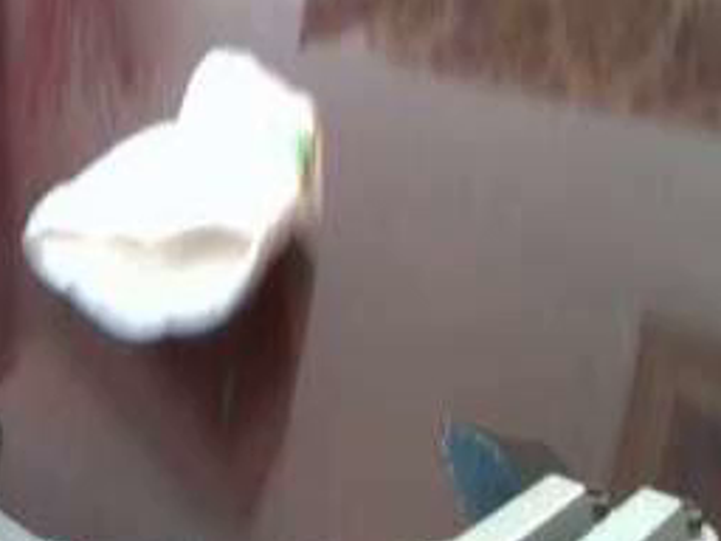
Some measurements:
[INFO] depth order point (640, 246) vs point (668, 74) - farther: point (668, 74)
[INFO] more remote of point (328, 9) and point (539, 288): point (328, 9)
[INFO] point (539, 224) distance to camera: 39 cm
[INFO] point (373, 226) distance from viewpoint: 37 cm
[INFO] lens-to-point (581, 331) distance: 33 cm
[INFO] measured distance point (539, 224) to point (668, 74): 20 cm
